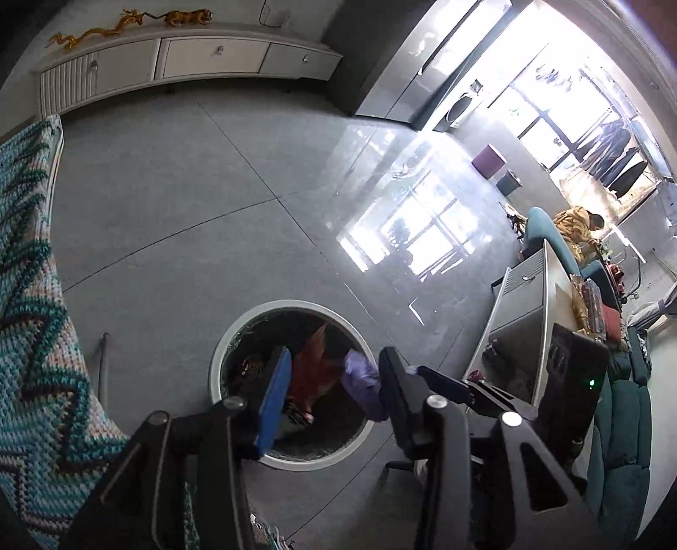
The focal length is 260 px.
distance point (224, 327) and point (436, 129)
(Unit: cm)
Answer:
303 centimeters
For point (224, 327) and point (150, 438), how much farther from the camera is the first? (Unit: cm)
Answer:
51 centimeters
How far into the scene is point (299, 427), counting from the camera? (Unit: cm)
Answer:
43 centimeters
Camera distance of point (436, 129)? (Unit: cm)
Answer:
245 centimeters
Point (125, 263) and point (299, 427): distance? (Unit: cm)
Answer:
57 centimeters
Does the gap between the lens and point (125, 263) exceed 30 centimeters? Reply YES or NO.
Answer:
YES
